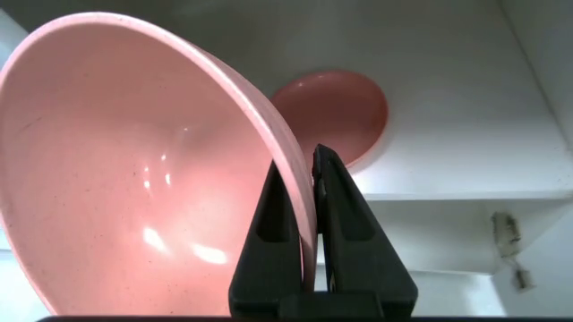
Prompt: Please tell me the depth of the spot at pixel [524, 154] as seen from the camera.
Response: 26.4 cm

Prompt: Please tell me the depth of the spot at pixel [382, 258] as seen from the camera.
Response: 7.3 cm

Prompt: Please tell me the depth of the spot at pixel [111, 170] as seen from the camera.
Response: 15.1 cm

Prompt: Please tell me the depth of the spot at pixel [118, 199] as seen from the camera.
Response: 15.6 cm

Prompt: Please tell me the depth of the spot at pixel [568, 234] as seen from the camera.
Response: 26.6 cm

Prompt: Please tell me the depth of the spot at pixel [357, 59] as seen from the camera.
Response: 39.7 cm

Prompt: Depth to the spot at pixel [60, 69], please.
Response: 11.0 cm

Prompt: Kindly provide the distance between the spot at pixel [382, 258] and the spot at pixel [568, 234].
Response: 30.8 cm

